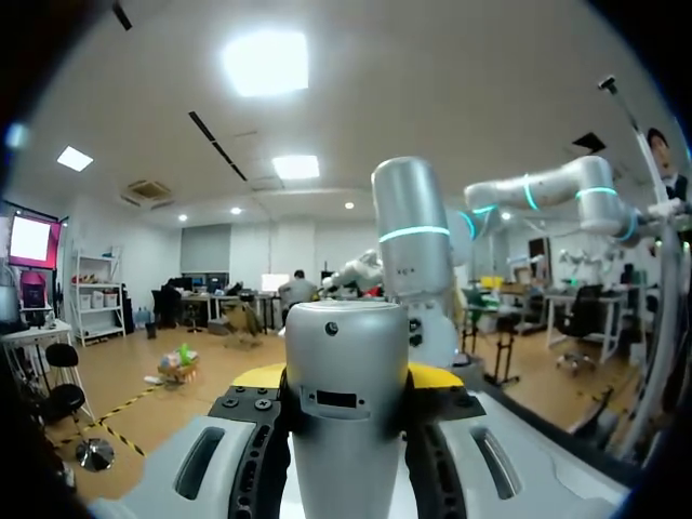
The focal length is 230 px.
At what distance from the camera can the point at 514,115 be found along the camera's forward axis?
4.810 feet

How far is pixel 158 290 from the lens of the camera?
3.765 metres

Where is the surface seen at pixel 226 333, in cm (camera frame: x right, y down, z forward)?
(-237.3, 124.6, 376.2)

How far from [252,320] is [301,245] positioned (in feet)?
6.725

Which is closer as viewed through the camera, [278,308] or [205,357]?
[205,357]

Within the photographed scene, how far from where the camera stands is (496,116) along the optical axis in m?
1.580

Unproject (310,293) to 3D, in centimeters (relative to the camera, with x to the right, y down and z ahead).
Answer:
(-67.9, 42.7, 375.7)

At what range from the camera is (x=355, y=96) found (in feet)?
5.359

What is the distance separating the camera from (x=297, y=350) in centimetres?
7.6

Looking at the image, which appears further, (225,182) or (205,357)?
(225,182)

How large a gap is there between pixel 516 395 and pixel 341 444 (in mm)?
2192

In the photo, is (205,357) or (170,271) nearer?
(205,357)

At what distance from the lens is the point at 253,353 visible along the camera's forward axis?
9.839 feet

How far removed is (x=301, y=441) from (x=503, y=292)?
4619 mm

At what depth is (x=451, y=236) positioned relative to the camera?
33.7 centimetres

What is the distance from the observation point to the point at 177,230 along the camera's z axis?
176.49 inches

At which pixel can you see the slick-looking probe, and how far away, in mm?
[346,346], 70 mm

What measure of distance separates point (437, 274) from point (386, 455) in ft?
0.715
